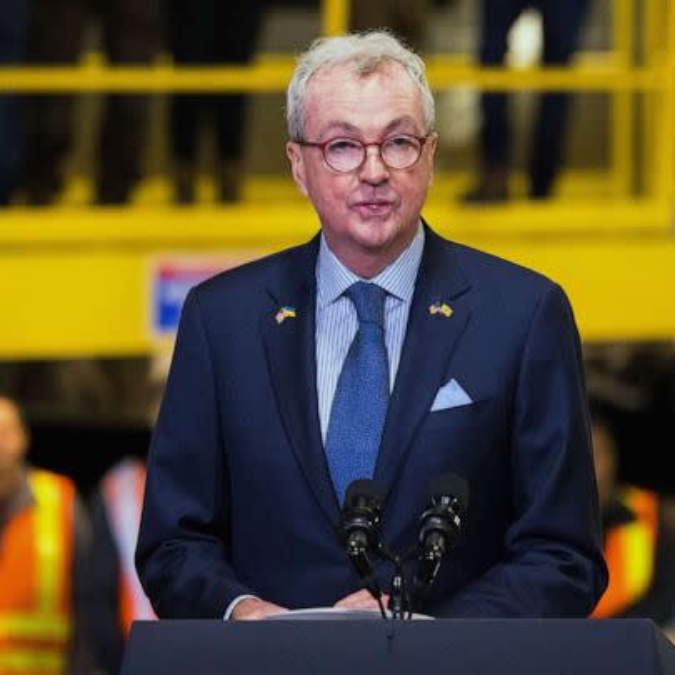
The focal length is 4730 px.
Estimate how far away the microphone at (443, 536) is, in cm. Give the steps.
Edges: (463, 477), (421, 586)
Real size across the view ≈ 15.8 cm
Size in pixels = √((463 − 421)² + (586 − 477)²) = 117 px
Distance from the camera = focal length × real size ÷ size in pixels = 4730 × 15.8 ÷ 117 = 638.8 cm
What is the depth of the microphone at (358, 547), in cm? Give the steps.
Edges: (369, 479), (369, 593)
Real size across the view ≈ 15.2 cm
Size in pixels = 593 − 479 = 114 px
Distance from the camera = focal length × real size ÷ size in pixels = 4730 × 15.2 ÷ 114 = 630.7 cm
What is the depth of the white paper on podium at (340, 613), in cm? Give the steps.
Edges: (267, 617), (433, 617)
Real size across the view ≈ 22.3 cm
Size in pixels = 433 − 267 = 166 px
Distance from the camera = focal length × real size ÷ size in pixels = 4730 × 22.3 ÷ 166 = 635.4 cm
